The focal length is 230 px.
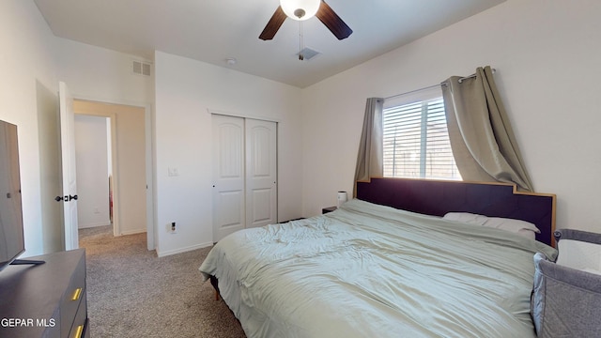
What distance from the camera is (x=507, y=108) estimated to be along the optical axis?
2.06m

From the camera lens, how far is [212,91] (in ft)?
11.1

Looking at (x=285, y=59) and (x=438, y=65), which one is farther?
(x=285, y=59)

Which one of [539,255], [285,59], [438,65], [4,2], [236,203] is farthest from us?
[236,203]

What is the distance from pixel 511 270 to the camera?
1.36m

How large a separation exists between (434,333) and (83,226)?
5.70 metres

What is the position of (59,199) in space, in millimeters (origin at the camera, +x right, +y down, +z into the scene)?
(-2289, 290, 2174)

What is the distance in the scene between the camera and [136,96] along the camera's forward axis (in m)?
3.11

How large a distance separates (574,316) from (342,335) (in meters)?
0.91

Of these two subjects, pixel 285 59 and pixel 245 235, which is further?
pixel 285 59

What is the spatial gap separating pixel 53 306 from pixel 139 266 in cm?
220

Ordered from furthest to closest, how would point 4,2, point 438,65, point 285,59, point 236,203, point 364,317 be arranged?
point 236,203 → point 285,59 → point 438,65 → point 4,2 → point 364,317

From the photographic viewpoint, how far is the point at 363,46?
2.80 m

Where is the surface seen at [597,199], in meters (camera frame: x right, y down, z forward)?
(2.15, 0.22, 1.66)

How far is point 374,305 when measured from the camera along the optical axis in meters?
1.02

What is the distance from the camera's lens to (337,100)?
12.1 ft

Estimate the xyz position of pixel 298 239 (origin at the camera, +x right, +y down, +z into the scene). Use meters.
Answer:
(-0.02, 0.60, 1.92)

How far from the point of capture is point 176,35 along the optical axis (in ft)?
8.45

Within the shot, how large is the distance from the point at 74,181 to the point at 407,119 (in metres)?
3.98

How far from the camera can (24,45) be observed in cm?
182

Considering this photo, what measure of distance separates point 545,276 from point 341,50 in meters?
2.80

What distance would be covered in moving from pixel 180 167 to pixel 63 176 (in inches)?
45.3
